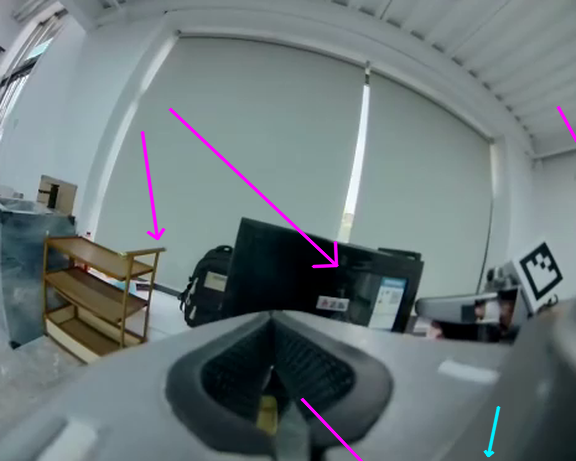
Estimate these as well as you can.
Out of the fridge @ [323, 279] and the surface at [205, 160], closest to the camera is the fridge @ [323, 279].
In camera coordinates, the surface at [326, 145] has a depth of 129.8 cm.
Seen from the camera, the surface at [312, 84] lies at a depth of 128.6 cm.
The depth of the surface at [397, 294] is 36.1 cm.
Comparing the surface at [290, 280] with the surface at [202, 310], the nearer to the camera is the surface at [290, 280].
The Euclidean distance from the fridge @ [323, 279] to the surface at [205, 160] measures 120.9 cm.
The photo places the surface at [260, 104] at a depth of 122.8 cm.
